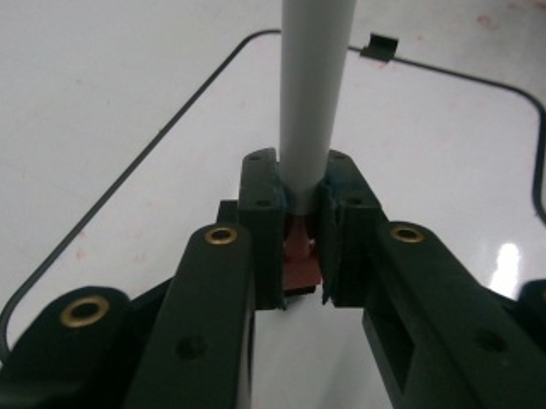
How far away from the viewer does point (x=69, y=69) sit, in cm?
21.1 cm
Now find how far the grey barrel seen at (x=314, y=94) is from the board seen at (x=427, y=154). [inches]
4.2 in
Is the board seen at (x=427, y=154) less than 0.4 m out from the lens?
Yes
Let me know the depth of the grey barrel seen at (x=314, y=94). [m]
0.075 m
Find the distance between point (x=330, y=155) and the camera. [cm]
10.8 cm
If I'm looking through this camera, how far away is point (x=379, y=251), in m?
0.072 m
